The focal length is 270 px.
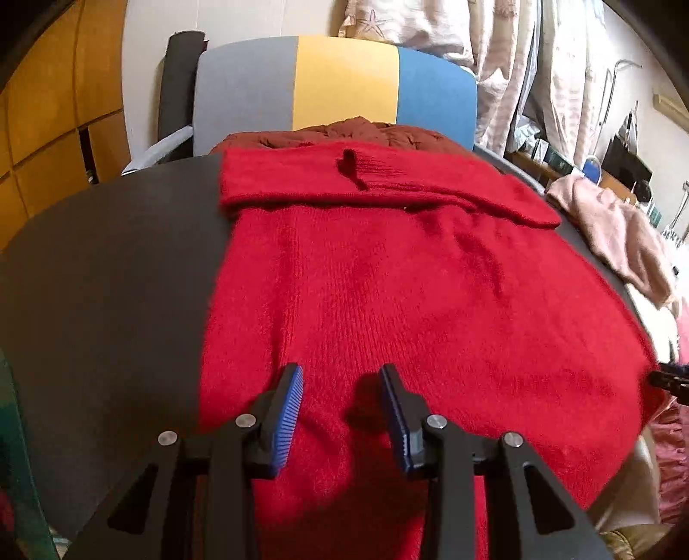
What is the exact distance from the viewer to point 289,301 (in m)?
0.152

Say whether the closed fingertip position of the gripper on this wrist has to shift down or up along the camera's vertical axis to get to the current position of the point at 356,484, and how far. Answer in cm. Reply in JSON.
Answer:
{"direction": "down", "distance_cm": 4.3}

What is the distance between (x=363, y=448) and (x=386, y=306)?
83 mm

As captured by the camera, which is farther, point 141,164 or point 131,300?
point 141,164

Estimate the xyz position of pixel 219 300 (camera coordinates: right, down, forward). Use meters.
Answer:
(-0.075, 0.001, 0.153)

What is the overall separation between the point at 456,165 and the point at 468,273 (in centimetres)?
24.6

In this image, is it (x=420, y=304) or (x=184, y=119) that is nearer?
(x=420, y=304)

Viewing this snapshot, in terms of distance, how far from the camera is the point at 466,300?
0.552 feet

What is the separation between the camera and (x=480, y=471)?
0.063m

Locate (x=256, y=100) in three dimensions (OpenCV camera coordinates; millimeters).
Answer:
(-295, -702, 710)

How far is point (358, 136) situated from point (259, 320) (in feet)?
2.045

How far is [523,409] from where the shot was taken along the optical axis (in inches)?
4.46

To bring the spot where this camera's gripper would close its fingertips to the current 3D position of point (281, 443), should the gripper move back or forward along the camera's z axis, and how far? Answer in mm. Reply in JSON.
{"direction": "back", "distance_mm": 56}

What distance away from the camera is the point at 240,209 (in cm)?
23.3

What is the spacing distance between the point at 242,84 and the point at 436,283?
3.235ft

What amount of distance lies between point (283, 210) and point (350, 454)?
0.668 ft

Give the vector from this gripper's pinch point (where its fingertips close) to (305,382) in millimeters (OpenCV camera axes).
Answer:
(-16, 5, -10)

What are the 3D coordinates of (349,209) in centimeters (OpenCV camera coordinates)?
(0.9, -8.4, 24.1)

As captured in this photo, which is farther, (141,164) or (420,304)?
(141,164)

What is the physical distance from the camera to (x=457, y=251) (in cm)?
21.0

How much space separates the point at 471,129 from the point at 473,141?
0.177 ft

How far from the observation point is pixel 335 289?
0.163 metres

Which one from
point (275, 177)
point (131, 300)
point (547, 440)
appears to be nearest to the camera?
point (547, 440)

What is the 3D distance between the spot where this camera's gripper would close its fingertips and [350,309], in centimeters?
3.7

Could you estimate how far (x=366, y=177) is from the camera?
0.266 meters

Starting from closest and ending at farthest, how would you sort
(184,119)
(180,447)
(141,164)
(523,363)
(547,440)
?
(180,447) < (547,440) < (523,363) < (141,164) < (184,119)

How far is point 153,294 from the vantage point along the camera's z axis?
0.553 ft
